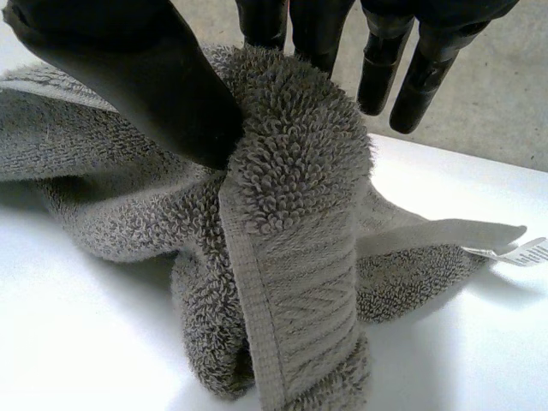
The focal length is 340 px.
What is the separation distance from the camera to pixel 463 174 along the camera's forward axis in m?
0.510

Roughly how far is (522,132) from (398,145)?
18.9cm

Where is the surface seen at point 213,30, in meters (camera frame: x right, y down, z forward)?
(-0.132, -0.396, 0.771)

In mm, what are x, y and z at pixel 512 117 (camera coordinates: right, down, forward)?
(388, -137, 537)

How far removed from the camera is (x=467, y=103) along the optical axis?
0.563 meters

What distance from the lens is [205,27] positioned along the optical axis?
0.781m

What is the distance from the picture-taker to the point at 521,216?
1.332 feet

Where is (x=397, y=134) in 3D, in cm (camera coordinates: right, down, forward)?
(23.8, -12.8, 63.4)

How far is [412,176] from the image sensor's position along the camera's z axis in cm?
49.2

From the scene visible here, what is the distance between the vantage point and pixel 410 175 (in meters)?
0.495

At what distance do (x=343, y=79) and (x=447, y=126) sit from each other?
210 millimetres

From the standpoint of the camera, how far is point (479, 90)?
54.9 centimetres

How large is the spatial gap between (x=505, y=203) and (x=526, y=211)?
0.98 inches

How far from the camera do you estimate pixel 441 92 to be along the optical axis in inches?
22.71

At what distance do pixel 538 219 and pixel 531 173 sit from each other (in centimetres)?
16.9

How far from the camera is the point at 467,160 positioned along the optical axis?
1.840 feet
